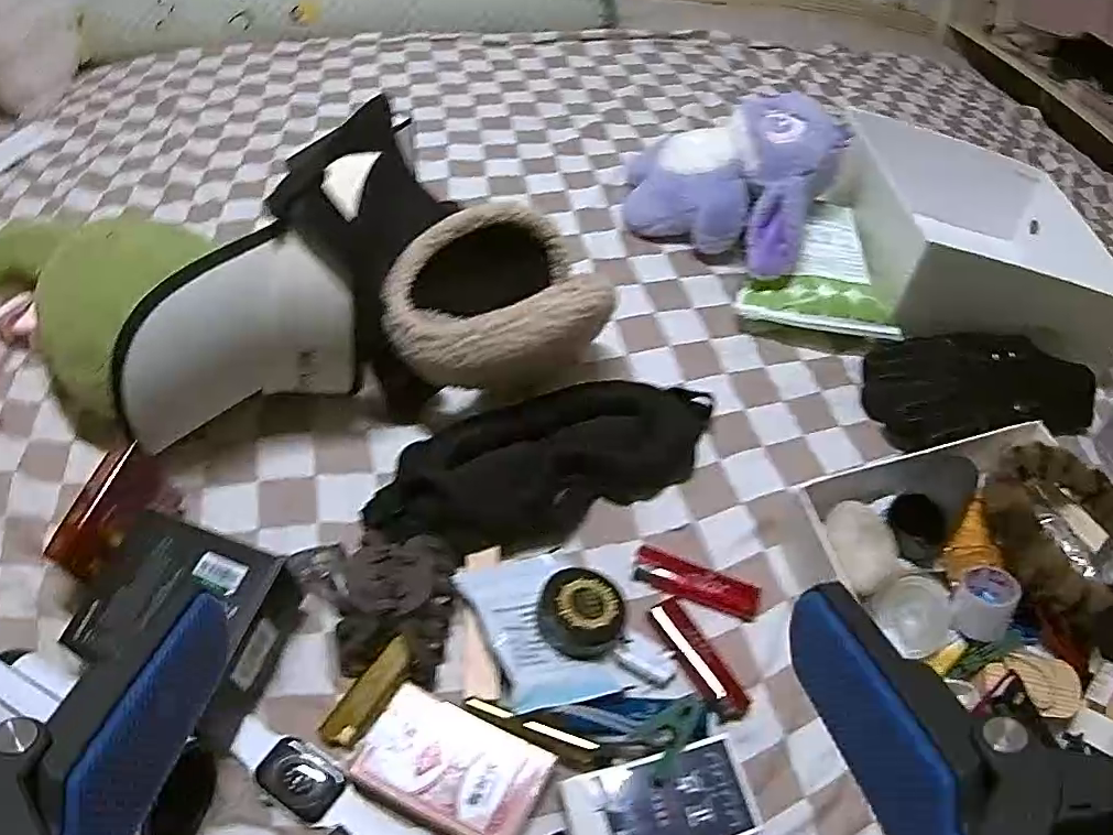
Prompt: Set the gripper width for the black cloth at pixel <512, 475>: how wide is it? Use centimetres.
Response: 9.3

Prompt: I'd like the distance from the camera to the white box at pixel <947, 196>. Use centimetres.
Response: 66.4

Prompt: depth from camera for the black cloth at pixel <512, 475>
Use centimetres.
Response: 40.4

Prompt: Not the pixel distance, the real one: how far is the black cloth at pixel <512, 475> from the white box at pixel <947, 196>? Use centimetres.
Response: 65.7

